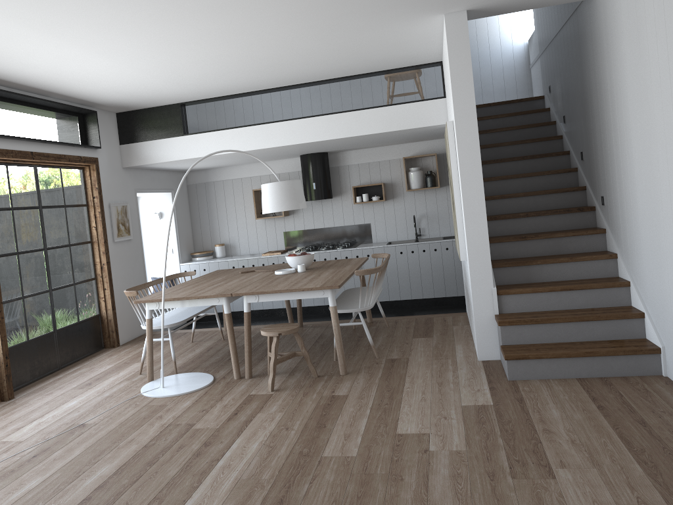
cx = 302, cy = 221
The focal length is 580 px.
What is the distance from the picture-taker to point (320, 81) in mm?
6742

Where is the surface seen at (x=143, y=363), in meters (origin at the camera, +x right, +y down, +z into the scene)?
(-1.51, 1.36, 5.53)

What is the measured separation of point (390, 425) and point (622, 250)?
2.50m

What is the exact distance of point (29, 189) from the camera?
19.3 feet

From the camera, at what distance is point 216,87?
6.49 metres

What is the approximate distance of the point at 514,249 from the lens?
522cm

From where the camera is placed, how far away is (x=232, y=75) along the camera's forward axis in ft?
19.7

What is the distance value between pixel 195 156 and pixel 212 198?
205cm

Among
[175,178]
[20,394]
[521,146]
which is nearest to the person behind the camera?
[20,394]

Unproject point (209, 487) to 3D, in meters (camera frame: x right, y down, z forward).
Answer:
(-0.49, 1.41, 3.09)

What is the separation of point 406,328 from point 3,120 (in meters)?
4.56

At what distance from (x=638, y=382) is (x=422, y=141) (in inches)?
196

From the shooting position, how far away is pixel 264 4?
4.03m

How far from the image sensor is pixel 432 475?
2956 millimetres

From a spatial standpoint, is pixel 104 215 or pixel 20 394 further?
pixel 104 215

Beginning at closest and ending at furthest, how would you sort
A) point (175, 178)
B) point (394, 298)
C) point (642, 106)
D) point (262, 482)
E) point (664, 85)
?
point (262, 482) → point (664, 85) → point (642, 106) → point (394, 298) → point (175, 178)

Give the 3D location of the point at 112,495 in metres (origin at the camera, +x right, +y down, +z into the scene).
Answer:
(-1.02, 1.47, 3.12)

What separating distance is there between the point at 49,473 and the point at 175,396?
1.32 m

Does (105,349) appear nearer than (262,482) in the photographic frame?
No

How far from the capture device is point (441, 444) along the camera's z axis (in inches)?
130

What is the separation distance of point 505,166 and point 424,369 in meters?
2.63

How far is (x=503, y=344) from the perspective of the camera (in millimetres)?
4492
